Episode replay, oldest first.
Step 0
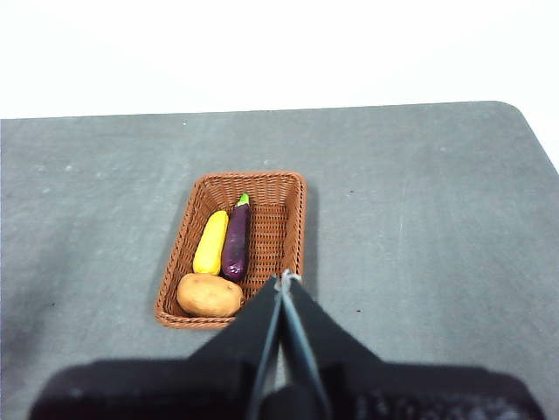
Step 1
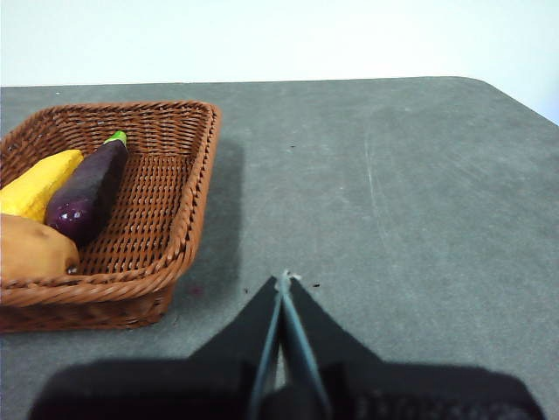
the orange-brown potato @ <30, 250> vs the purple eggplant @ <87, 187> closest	The orange-brown potato
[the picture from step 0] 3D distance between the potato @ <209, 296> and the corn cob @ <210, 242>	9.8 cm
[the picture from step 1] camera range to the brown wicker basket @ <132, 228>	33.8 cm
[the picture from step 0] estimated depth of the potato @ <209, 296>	51.3 cm
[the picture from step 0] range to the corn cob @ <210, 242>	58.7 cm
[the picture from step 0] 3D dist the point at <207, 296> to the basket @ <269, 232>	17.7 cm
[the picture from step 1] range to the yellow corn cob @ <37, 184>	30.7 cm
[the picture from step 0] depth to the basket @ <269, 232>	65.5 cm
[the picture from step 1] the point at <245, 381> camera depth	6.3 cm
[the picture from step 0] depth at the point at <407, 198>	69.5 cm
